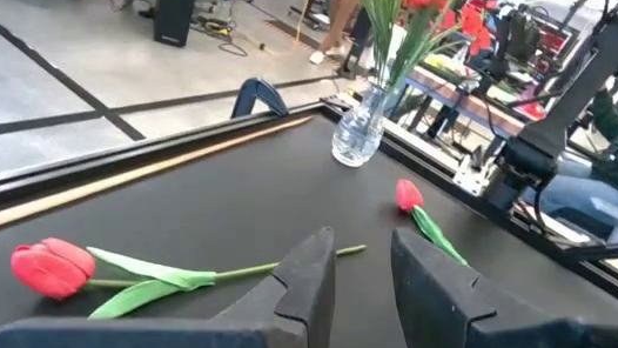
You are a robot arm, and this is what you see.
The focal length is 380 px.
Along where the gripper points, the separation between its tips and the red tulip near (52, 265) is 11.8 centimeters.
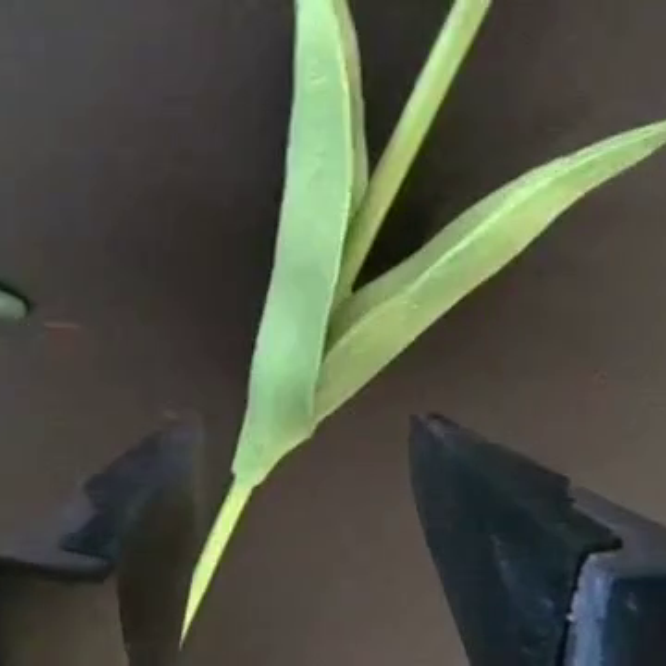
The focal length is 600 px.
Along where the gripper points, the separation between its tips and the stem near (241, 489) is 1.4 centimeters.
